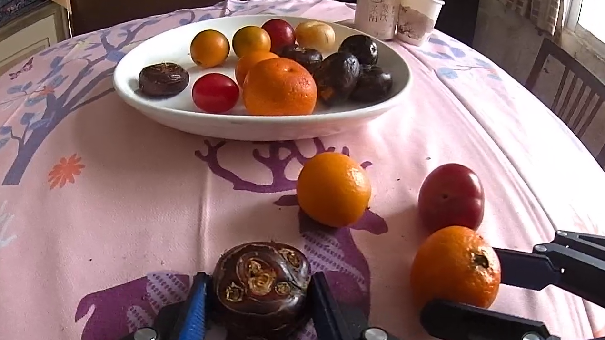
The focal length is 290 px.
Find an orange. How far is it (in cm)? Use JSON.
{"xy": [333, 186], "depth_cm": 12.7}
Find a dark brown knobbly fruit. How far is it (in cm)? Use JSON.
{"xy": [259, 278], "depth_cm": 10.2}
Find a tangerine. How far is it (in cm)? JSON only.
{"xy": [277, 85], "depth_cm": 15.8}
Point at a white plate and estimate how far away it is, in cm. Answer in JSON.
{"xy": [177, 111], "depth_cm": 15.0}
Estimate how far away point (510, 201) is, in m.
0.156
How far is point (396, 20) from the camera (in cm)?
33.2
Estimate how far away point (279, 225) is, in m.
0.149
